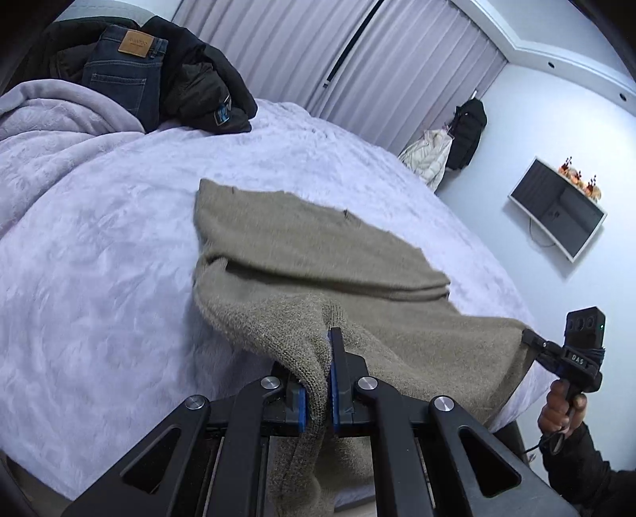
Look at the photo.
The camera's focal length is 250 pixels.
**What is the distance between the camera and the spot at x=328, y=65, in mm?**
1373 millimetres

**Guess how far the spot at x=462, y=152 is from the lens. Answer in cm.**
168.5 centimetres

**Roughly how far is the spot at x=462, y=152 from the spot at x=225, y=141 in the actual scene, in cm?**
200.1 centimetres

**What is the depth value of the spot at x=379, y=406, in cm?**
6.9 centimetres

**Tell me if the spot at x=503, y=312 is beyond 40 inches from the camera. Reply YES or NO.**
NO

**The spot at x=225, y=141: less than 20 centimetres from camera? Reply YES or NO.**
NO

